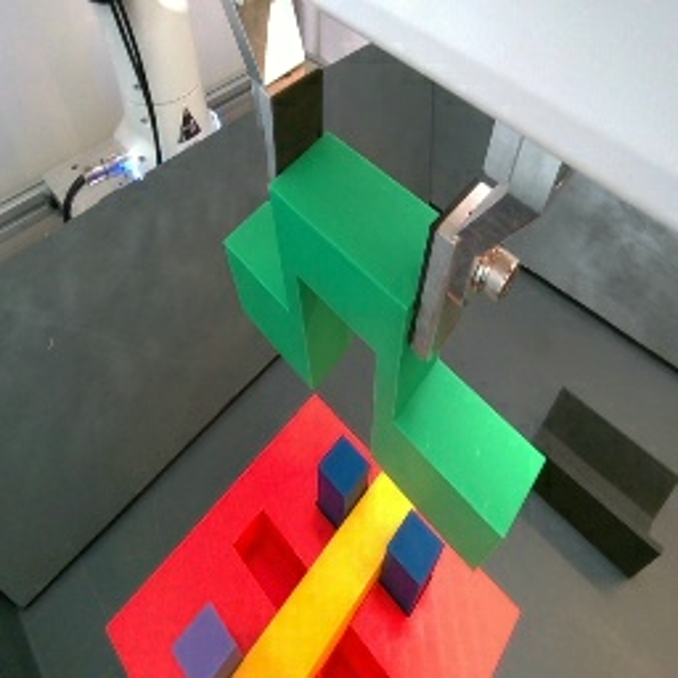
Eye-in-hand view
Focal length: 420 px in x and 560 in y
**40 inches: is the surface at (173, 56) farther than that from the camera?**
nope

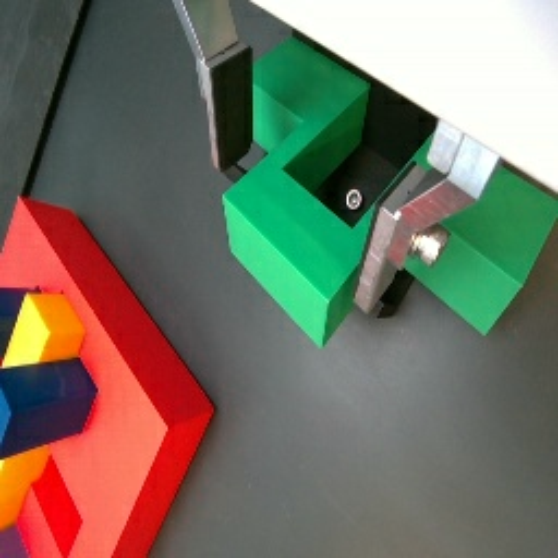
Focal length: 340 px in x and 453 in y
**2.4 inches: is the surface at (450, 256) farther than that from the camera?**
yep

